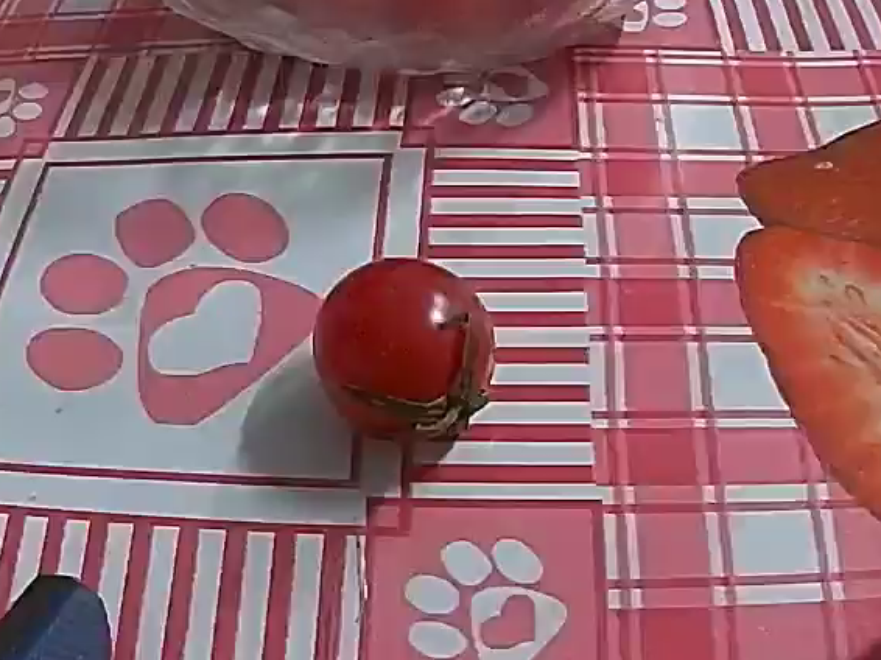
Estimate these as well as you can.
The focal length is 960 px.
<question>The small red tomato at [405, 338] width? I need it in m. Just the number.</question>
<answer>0.023</answer>
